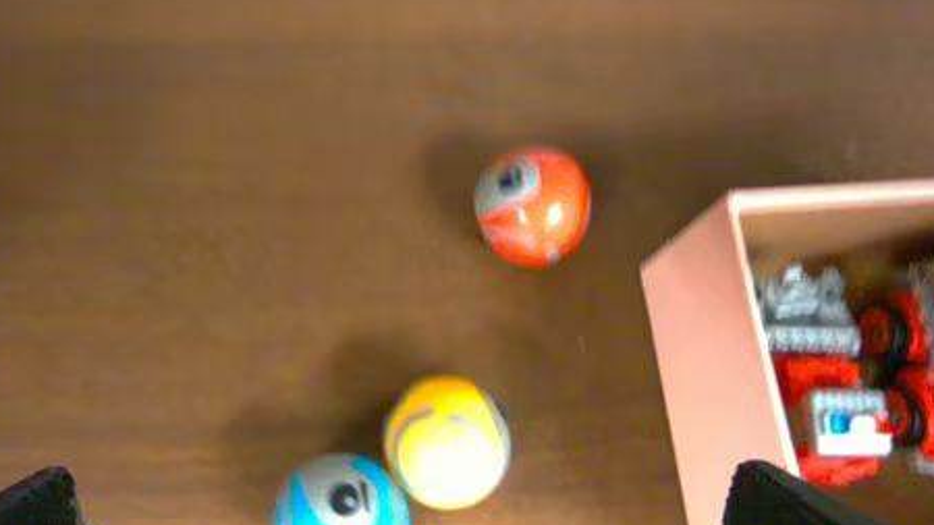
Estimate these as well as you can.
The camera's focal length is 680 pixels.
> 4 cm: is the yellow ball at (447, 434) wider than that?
Yes
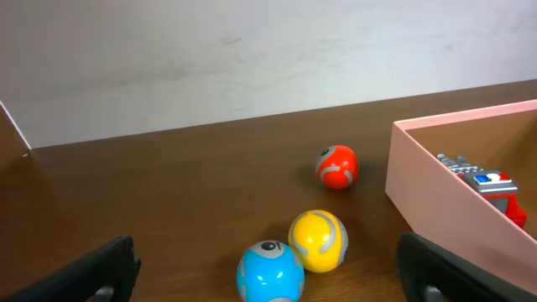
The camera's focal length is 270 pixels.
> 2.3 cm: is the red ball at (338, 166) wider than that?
Yes
